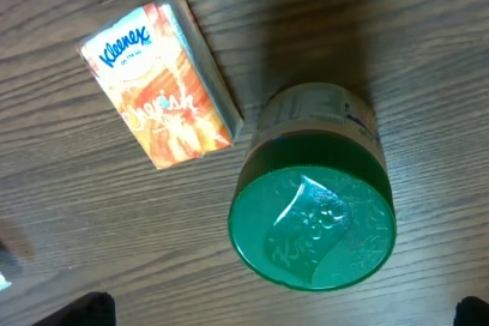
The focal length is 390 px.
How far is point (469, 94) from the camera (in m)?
0.200
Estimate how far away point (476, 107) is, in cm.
20.3
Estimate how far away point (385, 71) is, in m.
0.198
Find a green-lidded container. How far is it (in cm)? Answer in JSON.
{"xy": [312, 222], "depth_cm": 14.8}
